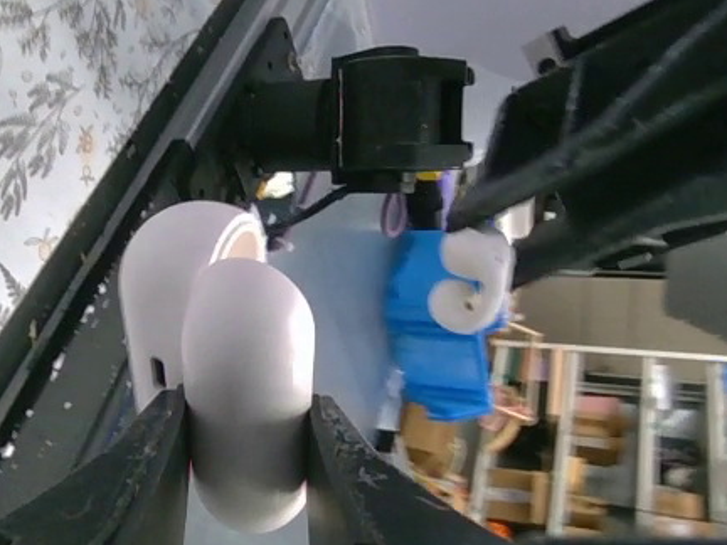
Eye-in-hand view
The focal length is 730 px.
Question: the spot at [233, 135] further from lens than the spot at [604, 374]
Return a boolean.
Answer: False

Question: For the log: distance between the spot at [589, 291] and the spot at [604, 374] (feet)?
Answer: 1.7

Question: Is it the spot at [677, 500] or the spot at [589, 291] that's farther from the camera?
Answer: spot at [589, 291]

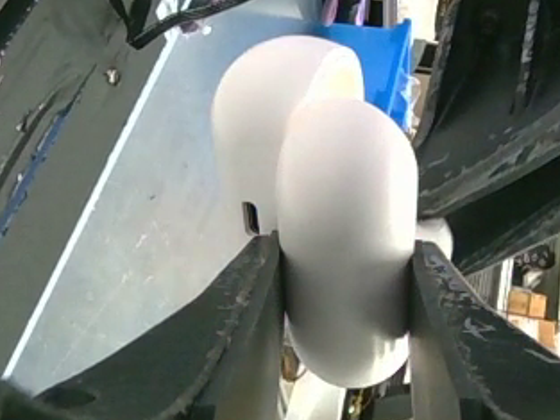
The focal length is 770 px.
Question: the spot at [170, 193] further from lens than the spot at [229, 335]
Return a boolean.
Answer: True

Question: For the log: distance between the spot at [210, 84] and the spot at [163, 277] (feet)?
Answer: 0.5

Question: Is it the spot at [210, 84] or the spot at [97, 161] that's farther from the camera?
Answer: spot at [210, 84]

